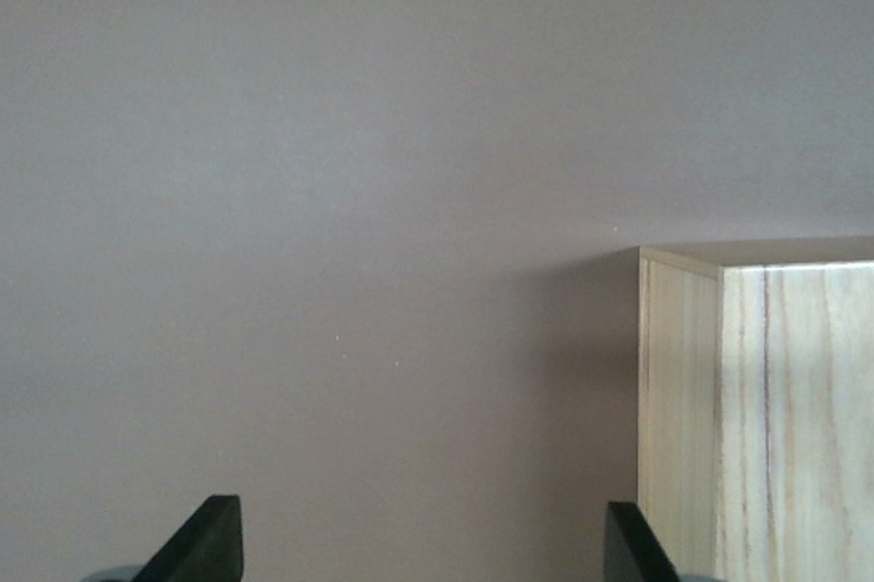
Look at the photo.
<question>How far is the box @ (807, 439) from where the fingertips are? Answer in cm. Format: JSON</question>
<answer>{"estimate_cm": 35.7}</answer>
